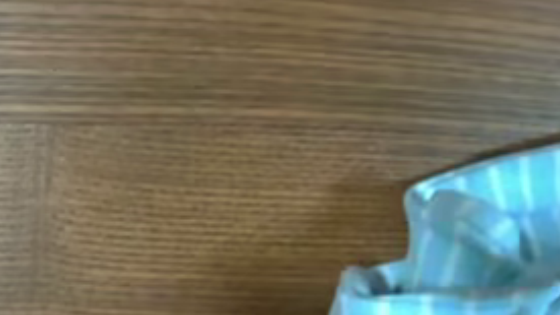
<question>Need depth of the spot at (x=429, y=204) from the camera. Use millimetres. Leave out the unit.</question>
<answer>190</answer>
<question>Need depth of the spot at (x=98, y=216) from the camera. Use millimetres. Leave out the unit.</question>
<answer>177</answer>
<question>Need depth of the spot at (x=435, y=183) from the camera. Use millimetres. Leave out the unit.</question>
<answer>193</answer>
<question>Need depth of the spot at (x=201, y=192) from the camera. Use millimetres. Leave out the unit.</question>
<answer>182</answer>
